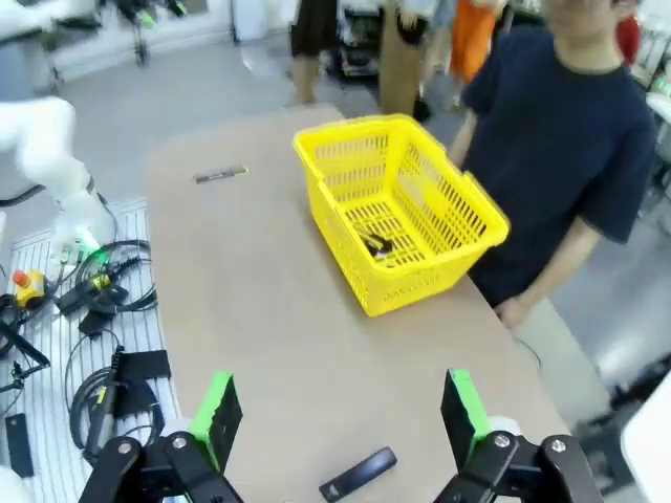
Query: depth from camera for the basket near [396, 209]
(in m) Format: JSON
Result: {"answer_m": 0.84}
Query: From the basket near [396, 209], how far is pixel [222, 114] (m)? Format: JSON
Result: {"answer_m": 2.29}
Query: Straight-line distance, pixel [466, 59] to pixel [252, 305] (m)? Format: JSON
Result: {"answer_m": 2.78}
